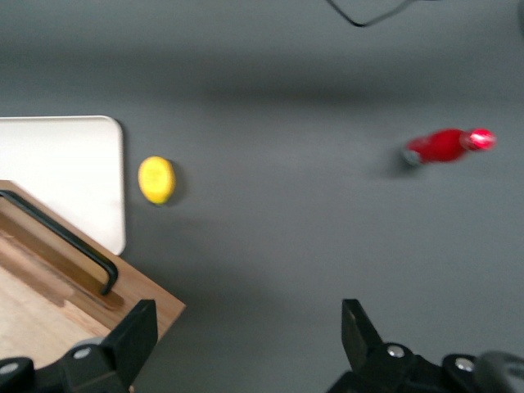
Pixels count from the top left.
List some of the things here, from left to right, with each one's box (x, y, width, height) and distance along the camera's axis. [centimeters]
- white tray: [0, 115, 125, 140], 59.1 cm
- yellow lemon: [138, 156, 38, 49], 55.7 cm
- red bottle: [402, 129, 94, 36], 45.8 cm

